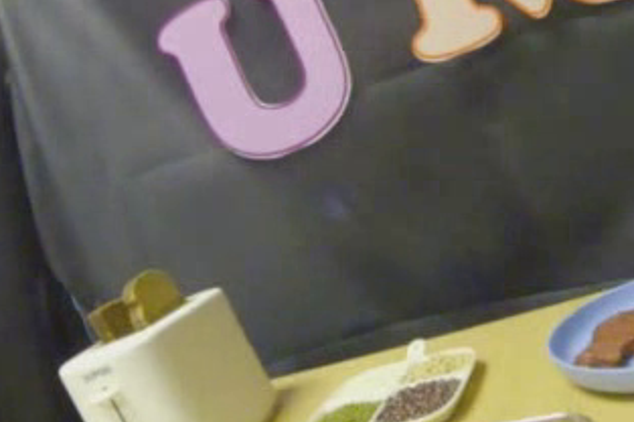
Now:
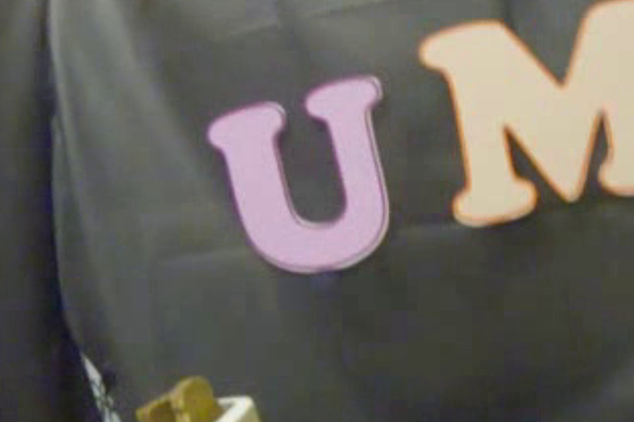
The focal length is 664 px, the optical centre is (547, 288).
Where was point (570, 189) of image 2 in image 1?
[537, 6]
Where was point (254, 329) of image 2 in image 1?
[236, 232]
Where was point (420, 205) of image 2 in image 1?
[381, 58]
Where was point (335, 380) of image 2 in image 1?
[326, 268]
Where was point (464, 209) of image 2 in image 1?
[426, 47]
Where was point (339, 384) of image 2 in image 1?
[331, 272]
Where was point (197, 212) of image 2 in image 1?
[160, 124]
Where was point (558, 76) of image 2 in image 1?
out of view
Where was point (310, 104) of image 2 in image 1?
out of view
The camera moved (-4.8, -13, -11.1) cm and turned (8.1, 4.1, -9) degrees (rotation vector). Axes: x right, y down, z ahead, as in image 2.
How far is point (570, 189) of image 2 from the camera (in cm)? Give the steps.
Same point in image 1: (537, 6)
Lens distortion: too large to triangulate
Depth ~ 94.4 cm
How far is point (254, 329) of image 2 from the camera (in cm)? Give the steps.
Same point in image 1: (236, 232)
Lens distortion: too large to triangulate
Depth ~ 102.0 cm
